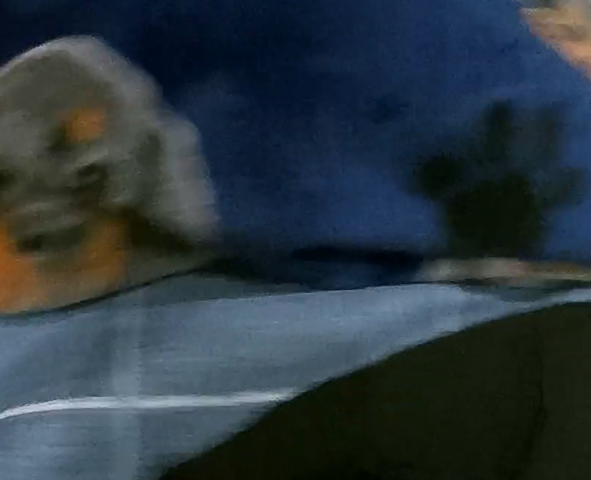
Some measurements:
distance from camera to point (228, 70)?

4.2in

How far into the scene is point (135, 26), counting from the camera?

4.1in

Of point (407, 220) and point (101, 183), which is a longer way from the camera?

Point (407, 220)

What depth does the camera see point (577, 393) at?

5.6in

